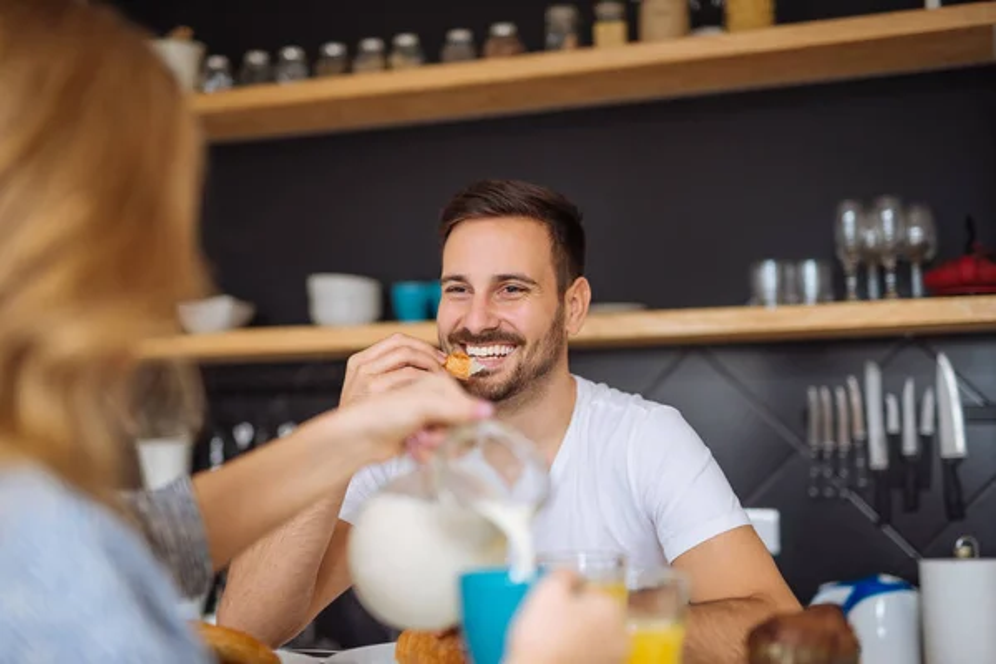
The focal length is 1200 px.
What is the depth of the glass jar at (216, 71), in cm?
309.4
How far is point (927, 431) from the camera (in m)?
2.701
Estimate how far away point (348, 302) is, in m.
2.916
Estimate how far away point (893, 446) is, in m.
2.719
